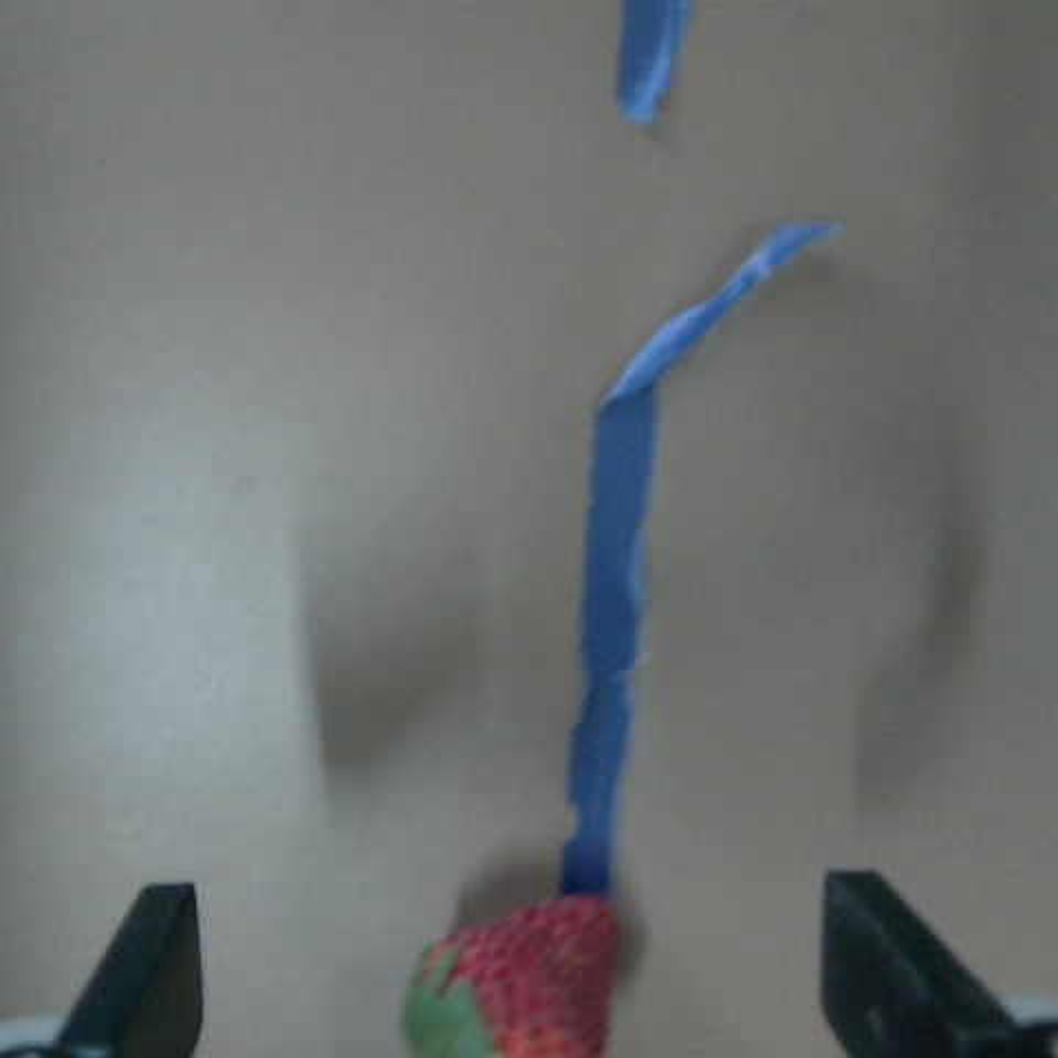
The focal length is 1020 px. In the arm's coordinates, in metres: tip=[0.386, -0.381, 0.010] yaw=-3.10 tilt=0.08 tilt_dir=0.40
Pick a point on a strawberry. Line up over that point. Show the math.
Strawberry: at (514, 986)
Going straight down, the gripper lands at: (505, 848)
Offset right in the image ≈ 0.001 m
Offset up in the image ≈ -0.013 m
Image right, in the arm's axes = (cos(yaw), sin(yaw)) = (cos(-3.10), sin(-3.10)) = (-0.999, -0.042)
Image up, in the arm's axes = (-sin(yaw), cos(yaw)) = (0.042, -0.999)
Move = offset right * image right + offset up * image up = 0.001 * (-0.999, -0.042) + (-0.013) * (0.042, -0.999) = (-0.002, 0.013) m
Target = tip + move = (0.386, -0.381) + (-0.002, 0.013) = (0.384, -0.368) m
Distance to move = sqrt((-0.002)^2 + 0.013^2) = 0.013 m
Already lined up (within 0.02 m)? 0.013 < 0.02, so yes
